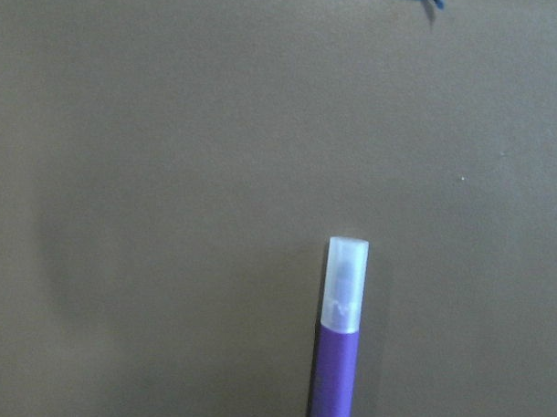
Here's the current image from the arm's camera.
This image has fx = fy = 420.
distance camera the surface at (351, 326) 16.6 cm
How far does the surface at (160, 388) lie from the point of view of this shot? 17.8 cm
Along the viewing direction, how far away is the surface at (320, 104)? 17.4 cm
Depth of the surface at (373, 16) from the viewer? 17.2 cm
